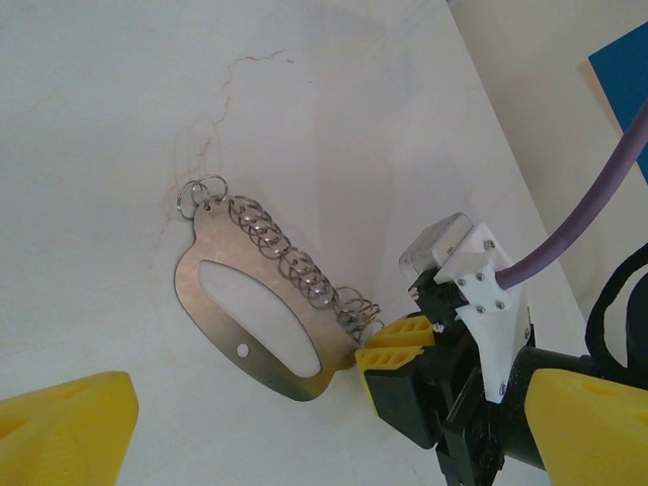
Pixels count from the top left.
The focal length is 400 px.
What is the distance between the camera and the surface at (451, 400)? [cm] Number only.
19.7
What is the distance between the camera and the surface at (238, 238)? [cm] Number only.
25.3
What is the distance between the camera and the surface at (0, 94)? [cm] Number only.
19.5
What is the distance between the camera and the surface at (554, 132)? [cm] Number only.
62.5
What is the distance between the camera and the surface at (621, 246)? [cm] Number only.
58.8
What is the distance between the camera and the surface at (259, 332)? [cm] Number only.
24.1
